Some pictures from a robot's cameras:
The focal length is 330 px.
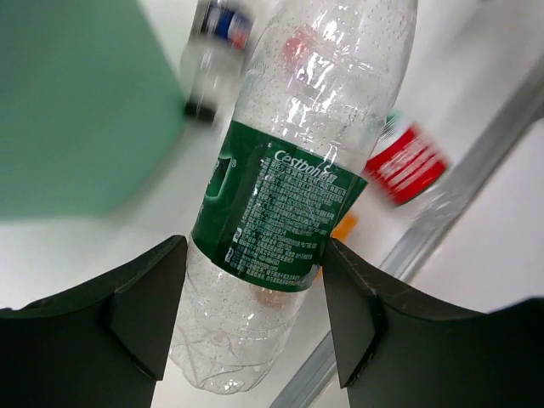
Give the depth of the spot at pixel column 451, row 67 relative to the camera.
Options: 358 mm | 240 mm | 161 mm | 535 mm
358 mm
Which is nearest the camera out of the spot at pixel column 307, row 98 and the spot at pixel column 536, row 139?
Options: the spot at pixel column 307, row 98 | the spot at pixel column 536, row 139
the spot at pixel column 307, row 98
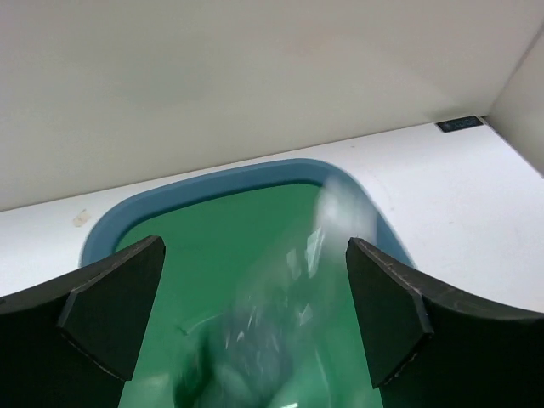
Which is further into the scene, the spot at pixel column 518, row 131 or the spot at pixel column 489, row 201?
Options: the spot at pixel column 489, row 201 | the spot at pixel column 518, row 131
the spot at pixel column 518, row 131
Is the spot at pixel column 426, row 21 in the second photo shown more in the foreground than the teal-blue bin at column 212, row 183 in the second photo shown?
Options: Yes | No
No
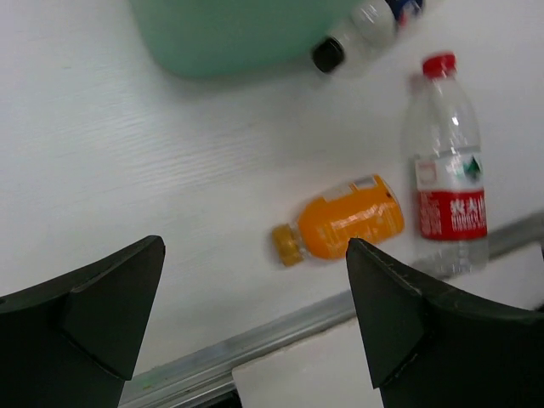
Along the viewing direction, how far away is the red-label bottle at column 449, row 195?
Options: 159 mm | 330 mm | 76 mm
330 mm
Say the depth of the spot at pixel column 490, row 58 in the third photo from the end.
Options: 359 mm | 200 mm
359 mm
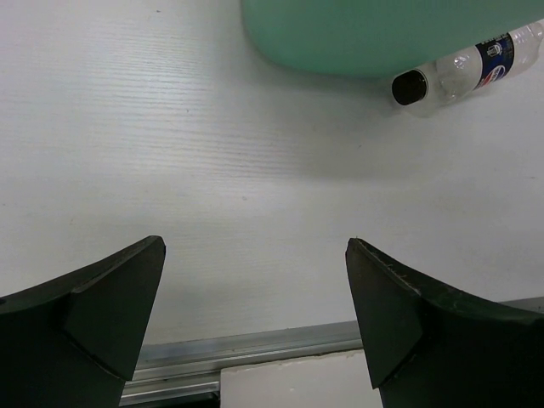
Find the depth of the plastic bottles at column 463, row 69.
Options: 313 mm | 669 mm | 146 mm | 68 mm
313 mm
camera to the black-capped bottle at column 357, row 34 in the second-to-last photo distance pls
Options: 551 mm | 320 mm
320 mm
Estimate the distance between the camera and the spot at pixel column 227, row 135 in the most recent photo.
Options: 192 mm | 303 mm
303 mm
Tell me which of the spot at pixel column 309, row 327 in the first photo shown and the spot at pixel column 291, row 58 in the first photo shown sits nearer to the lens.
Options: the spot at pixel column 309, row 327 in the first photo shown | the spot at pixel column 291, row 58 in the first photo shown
the spot at pixel column 291, row 58 in the first photo shown
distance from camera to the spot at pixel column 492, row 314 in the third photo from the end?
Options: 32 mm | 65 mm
65 mm
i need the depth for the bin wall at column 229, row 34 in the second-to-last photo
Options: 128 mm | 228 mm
228 mm
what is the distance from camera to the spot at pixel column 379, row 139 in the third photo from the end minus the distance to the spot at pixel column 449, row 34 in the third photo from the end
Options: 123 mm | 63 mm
123 mm
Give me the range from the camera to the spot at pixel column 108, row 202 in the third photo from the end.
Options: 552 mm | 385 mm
552 mm
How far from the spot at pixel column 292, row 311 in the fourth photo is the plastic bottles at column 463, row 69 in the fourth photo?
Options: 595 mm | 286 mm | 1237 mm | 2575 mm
286 mm
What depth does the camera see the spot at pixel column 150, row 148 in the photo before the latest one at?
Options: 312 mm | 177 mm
312 mm
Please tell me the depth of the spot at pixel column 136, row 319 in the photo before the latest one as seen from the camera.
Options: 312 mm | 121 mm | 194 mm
121 mm
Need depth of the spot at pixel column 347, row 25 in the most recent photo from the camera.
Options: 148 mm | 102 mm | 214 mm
214 mm
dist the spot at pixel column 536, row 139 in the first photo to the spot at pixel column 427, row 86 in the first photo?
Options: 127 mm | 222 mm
127 mm
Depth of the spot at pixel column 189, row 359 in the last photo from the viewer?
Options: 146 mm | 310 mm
310 mm
